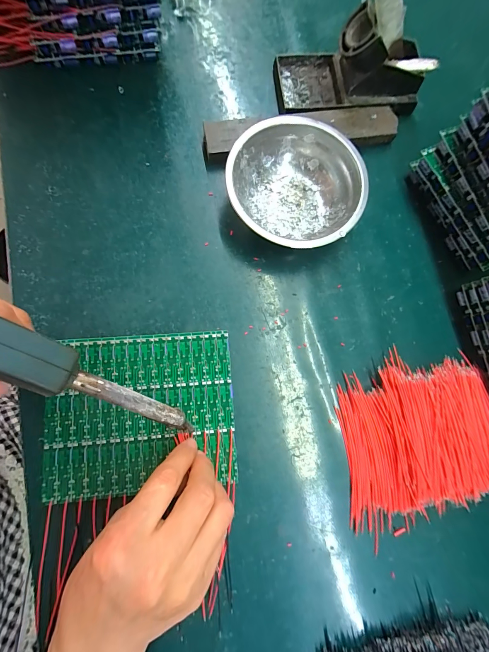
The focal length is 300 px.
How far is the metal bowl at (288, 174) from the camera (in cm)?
28.9
